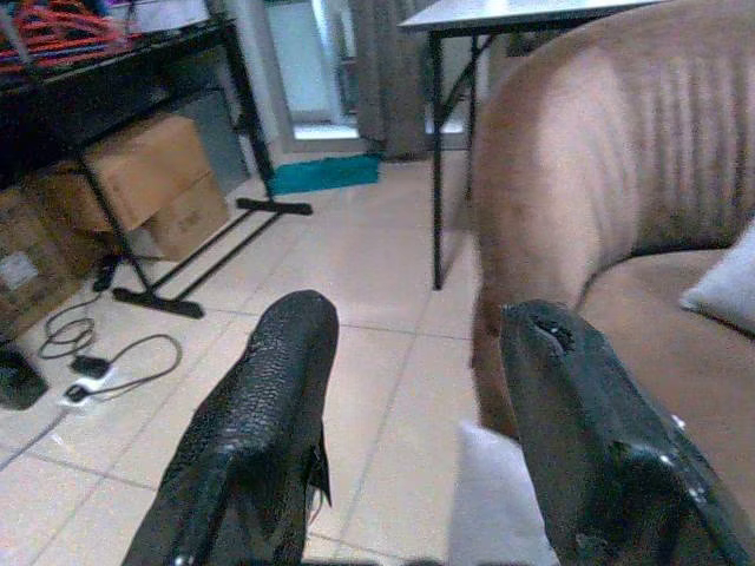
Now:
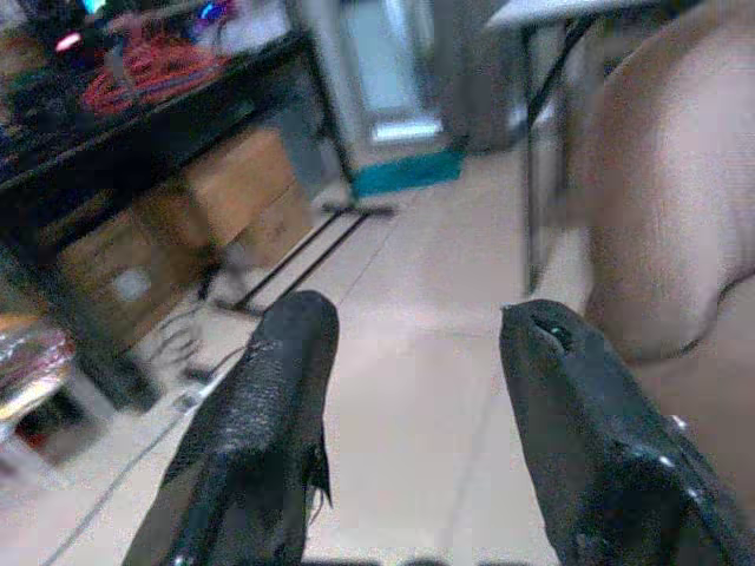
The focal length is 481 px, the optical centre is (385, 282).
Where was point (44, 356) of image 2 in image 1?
out of view
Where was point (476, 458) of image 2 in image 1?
[374, 445]
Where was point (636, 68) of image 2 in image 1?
[523, 79]
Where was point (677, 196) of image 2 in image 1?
[550, 191]
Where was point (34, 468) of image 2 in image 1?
out of view
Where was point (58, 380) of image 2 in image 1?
out of view
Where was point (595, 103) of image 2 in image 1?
[487, 106]
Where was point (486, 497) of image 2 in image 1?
[382, 481]
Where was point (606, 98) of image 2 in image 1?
[497, 102]
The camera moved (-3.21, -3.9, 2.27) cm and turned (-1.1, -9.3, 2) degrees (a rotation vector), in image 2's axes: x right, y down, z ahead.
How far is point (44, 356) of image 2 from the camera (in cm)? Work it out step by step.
Same point in image 1: out of view, so can't triangulate
Depth ~ 111.2 cm
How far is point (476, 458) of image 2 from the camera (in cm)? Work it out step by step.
Same point in image 1: (374, 445)
Lens distortion: small
With the camera's turn undone = (374, 445) rotated by (1.1, 9.3, -2) degrees = (458, 435)
Disparity in y = 435 - 458 = -23 px
Pixels from centre = 435 - 282 = 153 px
Depth = (focal length * move down - pixels from centre * move ahead) / disparity = (481 * (-3.9) - 153 * 2.27) / (-23) = (-1875.9 - 347.31) / (-23) = -2223.21 / (-23) = 96.7 cm
